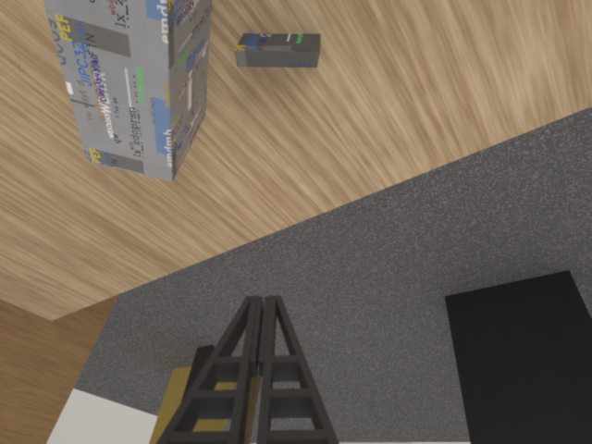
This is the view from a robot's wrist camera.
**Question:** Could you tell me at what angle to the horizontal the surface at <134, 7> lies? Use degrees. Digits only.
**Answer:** 0

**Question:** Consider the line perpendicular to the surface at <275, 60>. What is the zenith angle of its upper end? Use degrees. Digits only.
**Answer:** 0

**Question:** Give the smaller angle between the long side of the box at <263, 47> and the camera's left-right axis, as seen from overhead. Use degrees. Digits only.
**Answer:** 2

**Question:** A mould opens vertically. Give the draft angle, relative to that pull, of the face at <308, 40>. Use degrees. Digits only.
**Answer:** 0

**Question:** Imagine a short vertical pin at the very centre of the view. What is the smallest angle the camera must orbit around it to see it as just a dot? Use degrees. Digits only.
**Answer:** 50

